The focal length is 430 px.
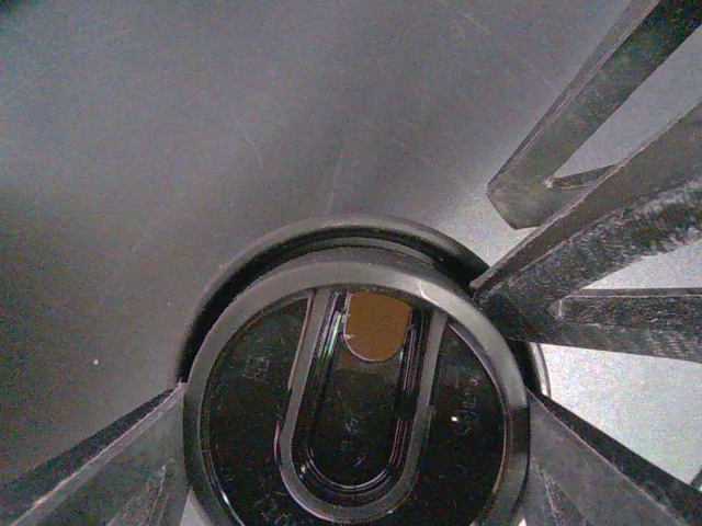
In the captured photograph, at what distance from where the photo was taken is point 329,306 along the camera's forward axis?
8.4 centimetres

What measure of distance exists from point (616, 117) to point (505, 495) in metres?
0.19

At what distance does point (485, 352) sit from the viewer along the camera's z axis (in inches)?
3.22

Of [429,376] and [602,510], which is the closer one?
[602,510]

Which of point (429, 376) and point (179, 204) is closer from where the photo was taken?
point (429, 376)

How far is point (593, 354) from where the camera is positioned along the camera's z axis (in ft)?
0.67

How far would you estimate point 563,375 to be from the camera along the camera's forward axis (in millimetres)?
203

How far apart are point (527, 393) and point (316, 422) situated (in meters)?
0.04

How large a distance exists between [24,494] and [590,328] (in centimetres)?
9.1

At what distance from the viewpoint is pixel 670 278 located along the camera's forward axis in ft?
0.66

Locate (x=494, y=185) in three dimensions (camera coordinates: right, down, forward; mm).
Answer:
(39, -22, 117)

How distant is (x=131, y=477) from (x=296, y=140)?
17.2cm

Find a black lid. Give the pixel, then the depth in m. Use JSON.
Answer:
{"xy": [357, 362], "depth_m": 0.089}

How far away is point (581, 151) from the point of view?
204mm

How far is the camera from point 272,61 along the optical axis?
212 millimetres

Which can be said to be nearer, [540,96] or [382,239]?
[382,239]

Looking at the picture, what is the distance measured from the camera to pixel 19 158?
0.22m

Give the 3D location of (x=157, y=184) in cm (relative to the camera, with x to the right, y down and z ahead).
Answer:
(-9.7, -4.1, 21.4)
